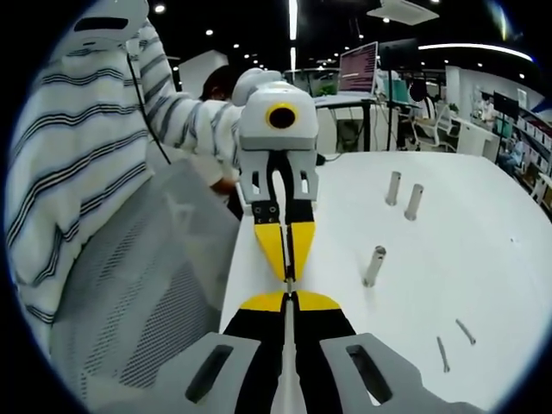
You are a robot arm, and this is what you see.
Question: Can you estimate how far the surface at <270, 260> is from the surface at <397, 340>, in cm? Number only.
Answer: 16.8

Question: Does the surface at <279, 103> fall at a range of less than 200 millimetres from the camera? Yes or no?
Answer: yes

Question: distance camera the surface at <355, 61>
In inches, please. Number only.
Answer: 21.2

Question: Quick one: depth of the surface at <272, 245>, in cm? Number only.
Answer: 13.8

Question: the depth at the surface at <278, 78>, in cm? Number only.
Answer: 15.2

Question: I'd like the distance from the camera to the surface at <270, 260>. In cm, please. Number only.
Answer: 13.6

